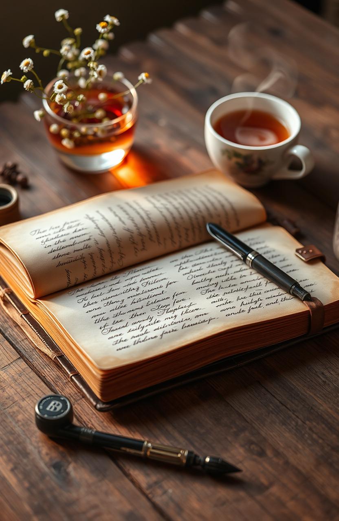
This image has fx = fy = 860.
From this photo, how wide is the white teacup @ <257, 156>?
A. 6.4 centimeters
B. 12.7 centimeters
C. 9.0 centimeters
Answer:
C
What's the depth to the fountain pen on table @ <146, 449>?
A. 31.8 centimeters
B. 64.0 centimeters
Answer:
B
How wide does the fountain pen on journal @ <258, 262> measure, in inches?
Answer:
0.5 inches
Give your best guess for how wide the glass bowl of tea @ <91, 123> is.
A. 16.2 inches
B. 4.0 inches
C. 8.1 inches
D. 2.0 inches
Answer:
B
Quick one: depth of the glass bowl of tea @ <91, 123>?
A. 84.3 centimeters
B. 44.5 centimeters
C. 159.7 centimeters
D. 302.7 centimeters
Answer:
A
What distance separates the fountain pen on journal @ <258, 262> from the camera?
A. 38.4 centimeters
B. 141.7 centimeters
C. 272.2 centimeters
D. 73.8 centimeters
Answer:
D
